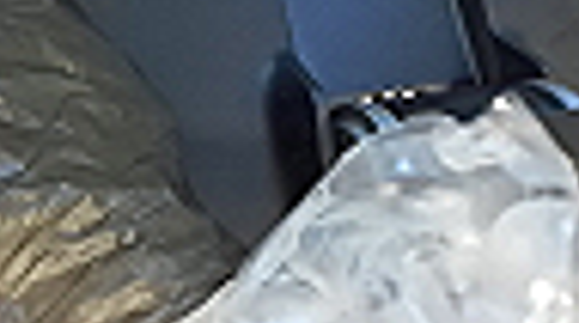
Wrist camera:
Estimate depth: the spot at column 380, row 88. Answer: 51.1 centimeters.
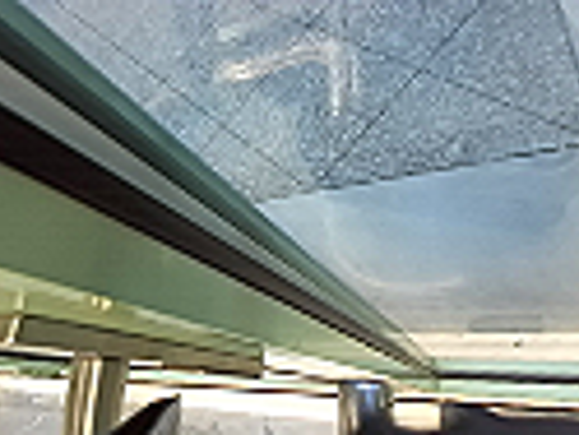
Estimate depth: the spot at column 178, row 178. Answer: 15.1 centimeters.
